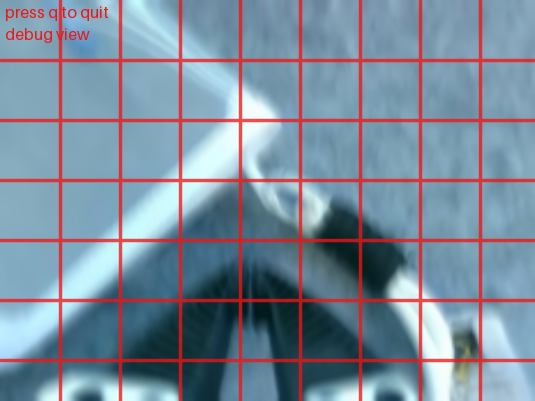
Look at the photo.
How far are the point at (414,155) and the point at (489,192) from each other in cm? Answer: About 3.0 cm
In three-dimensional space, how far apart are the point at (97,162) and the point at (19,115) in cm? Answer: About 3.6 cm
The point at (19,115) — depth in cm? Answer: About 14.5 cm
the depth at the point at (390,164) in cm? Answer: About 14.0 cm
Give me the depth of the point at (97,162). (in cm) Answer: About 14.2 cm
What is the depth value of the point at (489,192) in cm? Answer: About 13.9 cm
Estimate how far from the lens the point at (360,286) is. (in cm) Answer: About 13.4 cm
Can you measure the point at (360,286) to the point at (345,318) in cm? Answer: About 1.2 cm
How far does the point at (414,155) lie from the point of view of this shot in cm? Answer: About 14.1 cm
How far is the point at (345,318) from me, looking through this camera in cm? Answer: About 13.3 cm
